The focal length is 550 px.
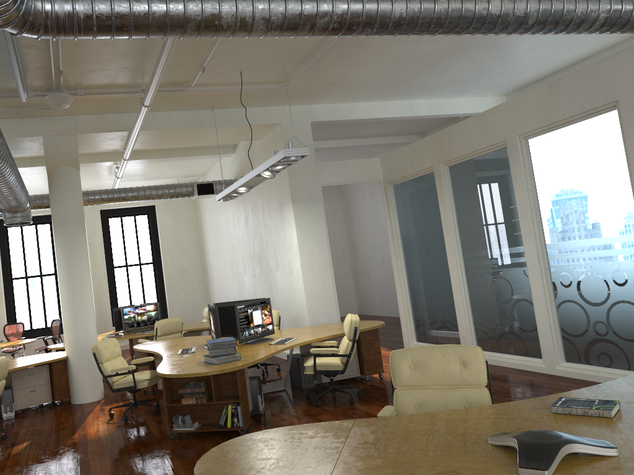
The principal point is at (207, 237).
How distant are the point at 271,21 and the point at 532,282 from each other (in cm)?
505

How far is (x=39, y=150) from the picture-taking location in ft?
30.2

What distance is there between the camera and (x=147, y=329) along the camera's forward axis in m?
11.5

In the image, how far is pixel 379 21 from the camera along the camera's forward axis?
412 cm

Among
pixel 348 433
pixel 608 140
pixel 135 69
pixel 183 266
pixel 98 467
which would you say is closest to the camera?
pixel 348 433

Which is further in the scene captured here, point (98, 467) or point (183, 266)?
point (183, 266)

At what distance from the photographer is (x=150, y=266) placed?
23.7 meters

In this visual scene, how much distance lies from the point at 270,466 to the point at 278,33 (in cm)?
294

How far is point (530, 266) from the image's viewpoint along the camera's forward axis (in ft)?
22.3

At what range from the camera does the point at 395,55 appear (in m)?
7.71

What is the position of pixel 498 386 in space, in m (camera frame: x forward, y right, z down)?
(6.39, 3.39, 1.74)

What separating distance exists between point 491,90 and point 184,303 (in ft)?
30.5

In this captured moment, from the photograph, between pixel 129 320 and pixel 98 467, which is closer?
pixel 98 467

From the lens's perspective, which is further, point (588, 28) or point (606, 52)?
point (606, 52)

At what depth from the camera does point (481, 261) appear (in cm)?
771

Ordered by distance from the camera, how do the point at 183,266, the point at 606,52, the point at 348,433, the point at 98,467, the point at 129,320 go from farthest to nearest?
the point at 183,266, the point at 129,320, the point at 606,52, the point at 98,467, the point at 348,433

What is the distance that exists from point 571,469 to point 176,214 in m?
14.0

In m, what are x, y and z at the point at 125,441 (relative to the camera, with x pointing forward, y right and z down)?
(6.03, -0.89, 2.25)

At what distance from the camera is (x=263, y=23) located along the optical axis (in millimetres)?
3895

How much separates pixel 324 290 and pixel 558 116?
14.1 ft

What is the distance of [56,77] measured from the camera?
275 inches

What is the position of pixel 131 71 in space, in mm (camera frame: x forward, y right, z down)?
(7095, -979, -2148)

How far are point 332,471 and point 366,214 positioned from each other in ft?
46.1
